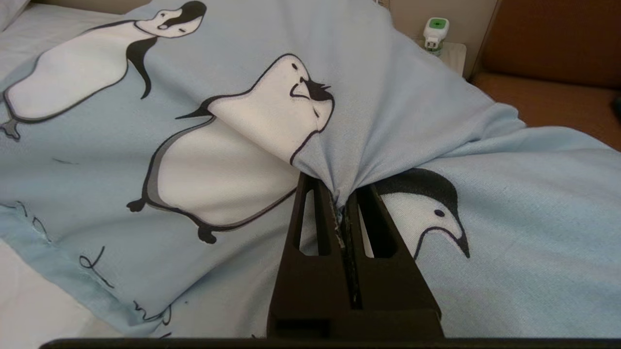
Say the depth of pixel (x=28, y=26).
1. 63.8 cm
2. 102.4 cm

2

